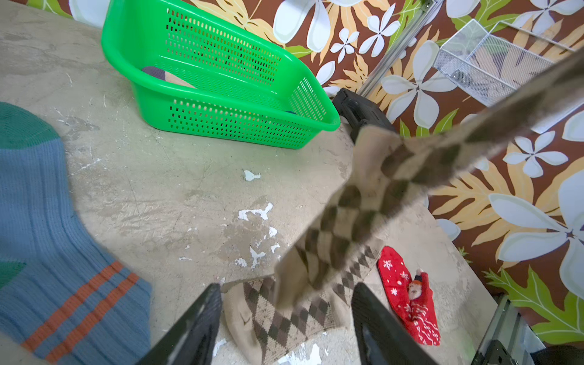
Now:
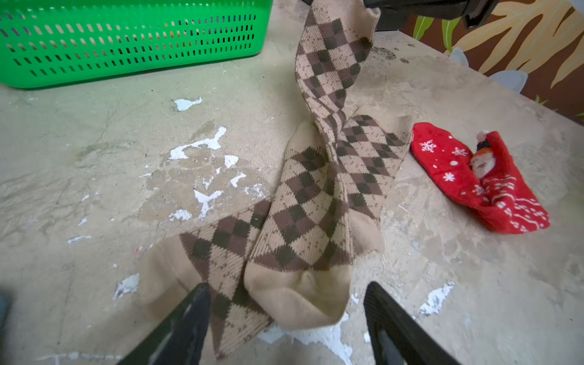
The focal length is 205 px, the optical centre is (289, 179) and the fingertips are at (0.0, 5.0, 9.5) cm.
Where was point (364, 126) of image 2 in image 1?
[356, 237]
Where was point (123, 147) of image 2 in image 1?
[211, 198]
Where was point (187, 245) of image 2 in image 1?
[246, 291]
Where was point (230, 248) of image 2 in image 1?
[268, 300]
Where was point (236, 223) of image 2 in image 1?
[273, 283]
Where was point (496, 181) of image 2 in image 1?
[418, 306]
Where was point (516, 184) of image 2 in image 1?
[427, 313]
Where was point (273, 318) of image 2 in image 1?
[290, 350]
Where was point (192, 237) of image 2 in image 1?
[249, 286]
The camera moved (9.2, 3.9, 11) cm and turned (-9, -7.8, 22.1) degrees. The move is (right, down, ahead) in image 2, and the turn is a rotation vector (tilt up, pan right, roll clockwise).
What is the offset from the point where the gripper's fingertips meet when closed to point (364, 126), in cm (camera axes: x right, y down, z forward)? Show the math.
In image 1: (356, 237)
Lens distortion: small, but non-square pixels can throw off triangulation
Estimated depth ≈ 24.6 cm
Right of the camera ≈ 9.0 cm
Down from the camera ≈ -6.0 cm
From the fingertips = (right, down, depth) − fingertips = (9.0, -6.0, 24.6) − (0.0, 5.0, 9.5) = (9.0, -11.0, 15.1) cm
Between the fingers? no
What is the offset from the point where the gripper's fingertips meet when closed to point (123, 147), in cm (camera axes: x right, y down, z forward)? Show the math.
In image 1: (211, 198)
Lens distortion: small
Corrected for the turn = (211, 198) rotated by (9, 7.8, -22.1) degrees = (248, 188)
Disparity in x = 248 − 123 = 125 px
Pixels from centre = 248 − 289 = -41 px
Depth = (focal length × move right − pixels from centre × move ahead) / disparity = (205 × 9.2 − (-41) × 11) / 125 = (1886 − (-451)) / 125 = 2337 / 125 = 18.7 cm
Right of the camera ≈ -15.3 cm
Down from the camera ≈ -2.8 cm
From the fingertips = (right, down, depth) − fingertips = (-15.3, -2.8, 18.7) − (0.0, 5.0, 9.5) = (-15.3, -7.8, 9.2) cm
Between the fingers? no
